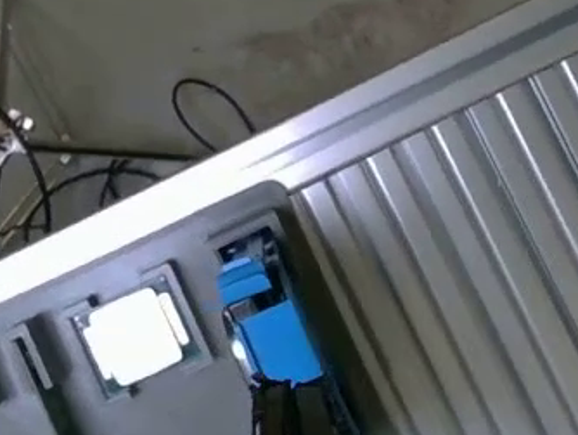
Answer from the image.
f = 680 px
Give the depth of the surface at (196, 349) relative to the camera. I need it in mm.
361
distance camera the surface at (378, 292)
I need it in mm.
382
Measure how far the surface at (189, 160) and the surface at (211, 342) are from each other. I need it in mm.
814
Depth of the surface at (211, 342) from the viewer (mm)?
369
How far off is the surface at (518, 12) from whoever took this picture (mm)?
373
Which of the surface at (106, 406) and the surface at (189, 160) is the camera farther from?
surface at (189, 160)
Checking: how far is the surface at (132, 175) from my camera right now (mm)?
1176
